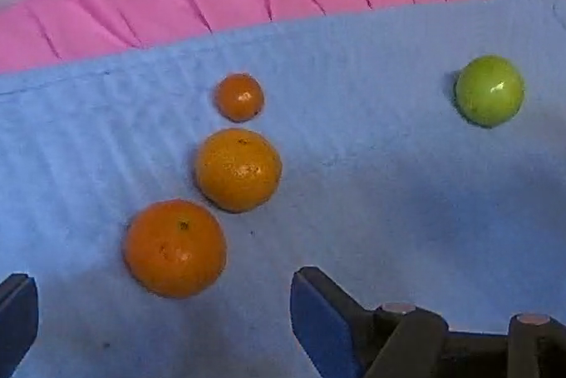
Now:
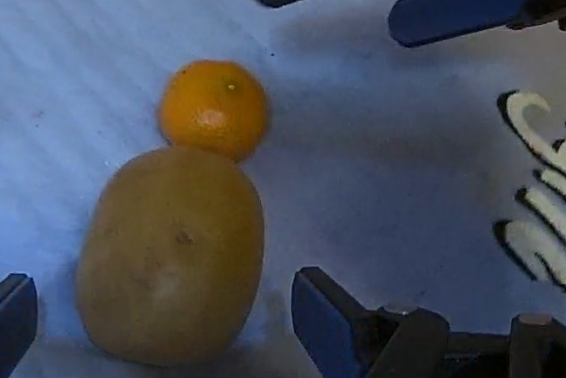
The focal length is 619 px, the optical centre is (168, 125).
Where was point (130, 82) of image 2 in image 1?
hidden
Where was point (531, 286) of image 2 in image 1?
out of view
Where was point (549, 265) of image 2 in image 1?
out of view
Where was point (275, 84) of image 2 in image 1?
hidden
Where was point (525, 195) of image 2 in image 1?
out of view
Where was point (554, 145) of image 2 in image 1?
out of view
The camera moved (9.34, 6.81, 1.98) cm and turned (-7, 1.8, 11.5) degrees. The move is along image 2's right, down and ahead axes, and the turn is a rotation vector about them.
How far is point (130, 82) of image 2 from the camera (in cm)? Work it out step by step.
Same point in image 1: hidden, so can't triangulate
Depth: about 24.7 cm
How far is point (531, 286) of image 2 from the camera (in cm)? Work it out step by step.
Same point in image 1: out of view, so can't triangulate
Depth: about 21.6 cm
